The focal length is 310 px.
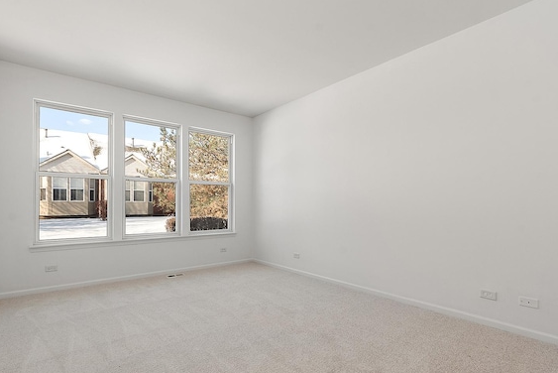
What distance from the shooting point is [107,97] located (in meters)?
4.50

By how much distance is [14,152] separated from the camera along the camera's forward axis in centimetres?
375

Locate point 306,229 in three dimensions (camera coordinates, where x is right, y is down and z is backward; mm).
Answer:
(439, 701, -4980)

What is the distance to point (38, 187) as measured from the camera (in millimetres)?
3973

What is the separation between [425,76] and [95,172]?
459cm

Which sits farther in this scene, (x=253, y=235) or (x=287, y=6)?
(x=253, y=235)

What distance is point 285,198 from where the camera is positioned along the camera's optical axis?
5391mm

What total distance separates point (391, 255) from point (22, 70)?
5.22 meters

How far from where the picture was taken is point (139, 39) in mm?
3270

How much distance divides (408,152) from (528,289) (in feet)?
5.68

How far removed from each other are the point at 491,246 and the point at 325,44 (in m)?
2.67

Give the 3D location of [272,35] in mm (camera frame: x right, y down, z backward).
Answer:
(-81, -1595, -3293)

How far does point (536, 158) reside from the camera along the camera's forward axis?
9.20 feet

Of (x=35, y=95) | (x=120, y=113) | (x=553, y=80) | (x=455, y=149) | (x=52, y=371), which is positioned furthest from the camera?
(x=120, y=113)

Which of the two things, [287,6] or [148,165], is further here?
[148,165]

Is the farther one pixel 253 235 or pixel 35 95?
pixel 253 235

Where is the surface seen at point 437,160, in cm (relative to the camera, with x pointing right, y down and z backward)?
(172, -28, -345)

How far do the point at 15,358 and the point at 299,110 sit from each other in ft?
15.1

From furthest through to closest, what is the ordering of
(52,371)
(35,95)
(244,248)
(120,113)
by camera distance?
1. (244,248)
2. (120,113)
3. (35,95)
4. (52,371)

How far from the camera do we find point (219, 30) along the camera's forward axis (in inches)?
125

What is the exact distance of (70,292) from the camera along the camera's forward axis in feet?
12.7

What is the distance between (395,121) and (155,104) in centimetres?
368

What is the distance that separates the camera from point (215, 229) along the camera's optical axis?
576cm
